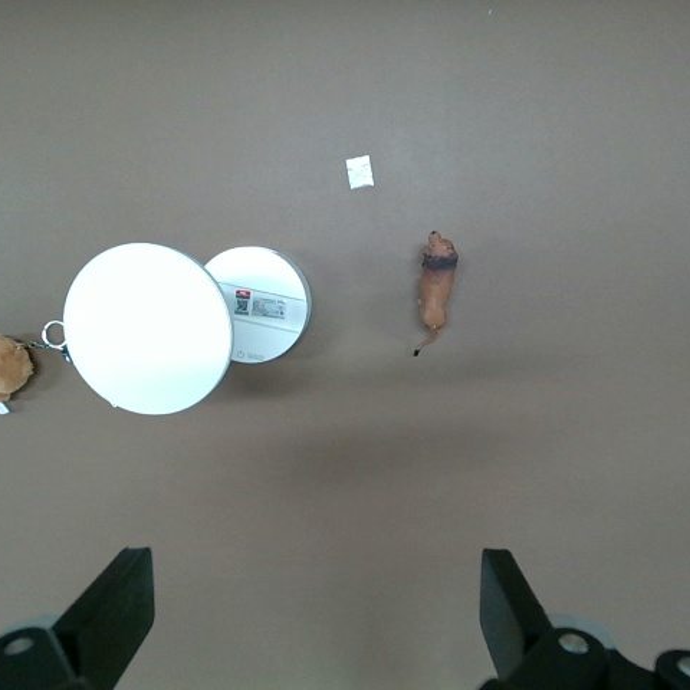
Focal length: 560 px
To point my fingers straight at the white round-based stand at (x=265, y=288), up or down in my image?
up
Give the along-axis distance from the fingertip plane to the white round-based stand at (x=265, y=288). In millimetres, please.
403 millimetres
